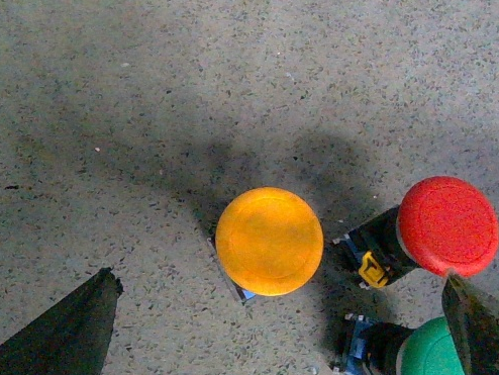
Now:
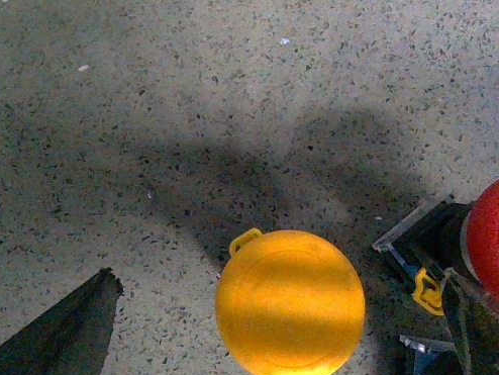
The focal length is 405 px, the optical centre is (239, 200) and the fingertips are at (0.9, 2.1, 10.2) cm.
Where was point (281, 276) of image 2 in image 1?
[267, 216]
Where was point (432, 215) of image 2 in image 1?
[381, 215]
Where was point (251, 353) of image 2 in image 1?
[239, 265]
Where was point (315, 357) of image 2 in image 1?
[284, 274]
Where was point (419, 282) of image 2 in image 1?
[364, 261]
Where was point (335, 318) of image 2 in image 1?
[301, 250]
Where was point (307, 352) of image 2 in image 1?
[279, 269]
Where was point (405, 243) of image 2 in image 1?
[358, 231]
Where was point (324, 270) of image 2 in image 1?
[297, 216]
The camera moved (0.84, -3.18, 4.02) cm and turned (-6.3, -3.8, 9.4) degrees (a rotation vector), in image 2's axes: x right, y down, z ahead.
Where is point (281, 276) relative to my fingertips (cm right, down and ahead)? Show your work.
Same point in image 1: (267, 216)
Lens distortion: small
With the camera's turn undone = (267, 216) rotated by (6.3, 3.8, -9.4) degrees = (293, 164)
Shift in y = 164 - 276 = -112 px
Pixels from centre = 164 - 200 = -36 px
Depth = (focal length · move down - pixels from centre · move ahead) / shift = (405 · (-3.18) - (-36) · 4.02) / (-112) = (-1287.9 - (-144.72)) / (-112) = -1143.18 / (-112) = 10.2 cm
Right of the camera = (x - centre x) · depth / focal length = (281 - 239) · 10.2 / 405 = 1.1 cm
Down from the camera = (y - centre y) · depth / focal length = (276 - 200) · 10.2 / 405 = 1.9 cm
Offset = (right, down, depth) - fingertips = (1.1, 1.9, 10.2) - (0.9, 2.1, 10.2) = (0.2, -0.2, 0.0) cm
Would closing now pinch that exact spot? yes
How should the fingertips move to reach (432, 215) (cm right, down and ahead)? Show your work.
Same point in image 1: (381, 215)
Lens distortion: small
With the camera's turn undone = (381, 215) rotated by (6.3, 3.8, -9.4) degrees = (410, 144)
Shift in y = 144 - 215 = -71 px
Pixels from centre = 144 - 200 = -56 px
Depth = (focal length · move down - pixels from centre · move ahead) / shift = (405 · (-3.18) - (-56) · 4.02) / (-71) = (-1287.9 - (-225.12)) / (-71) = -1062.78 / (-71) = 15.0 cm
Right of the camera = (x - centre x) · depth / focal length = (432 - 239) · 15.0 / 405 = 7.1 cm
Down from the camera = (y - centre y) · depth / focal length = (215 - 200) · 15.0 / 405 = 0.6 cm
Offset = (right, down, depth) - fingertips = (7.1, 0.6, 15.0) - (0.9, 2.1, 10.2) = (6.2, -1.5, 4.8) cm
Would closing now pinch that exact spot? no
